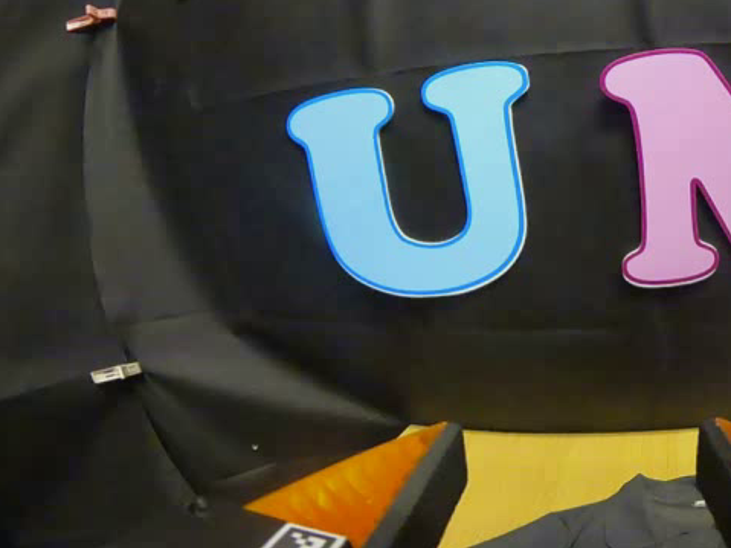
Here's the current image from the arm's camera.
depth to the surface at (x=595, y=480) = 58.2 centimeters
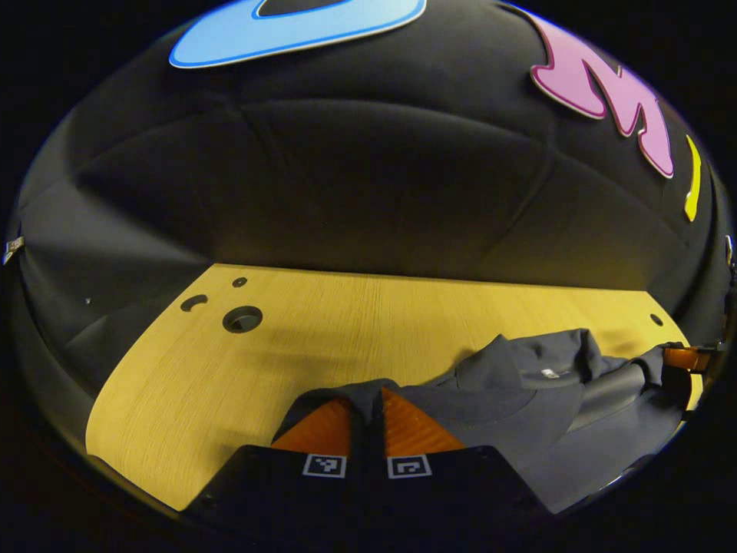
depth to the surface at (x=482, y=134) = 18.0 centimeters
